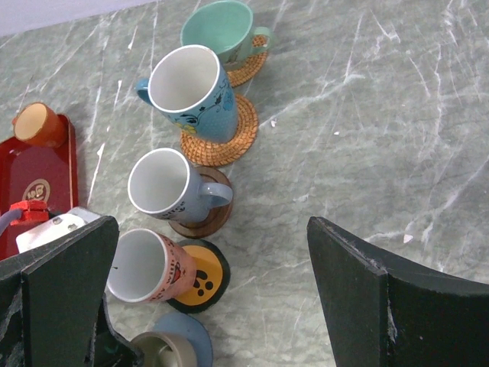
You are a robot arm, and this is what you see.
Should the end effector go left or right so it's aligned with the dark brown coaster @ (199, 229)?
From what I can see, left.
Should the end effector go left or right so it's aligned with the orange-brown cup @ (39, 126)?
From what I can see, left.
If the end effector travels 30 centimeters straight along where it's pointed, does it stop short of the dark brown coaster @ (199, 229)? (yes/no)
no
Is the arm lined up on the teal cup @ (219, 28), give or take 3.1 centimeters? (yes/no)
no
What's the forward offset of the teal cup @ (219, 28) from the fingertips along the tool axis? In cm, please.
Roughly 35.2 centimeters ahead of the tips.
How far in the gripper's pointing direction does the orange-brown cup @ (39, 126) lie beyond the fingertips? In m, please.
I'd say 0.286 meters.
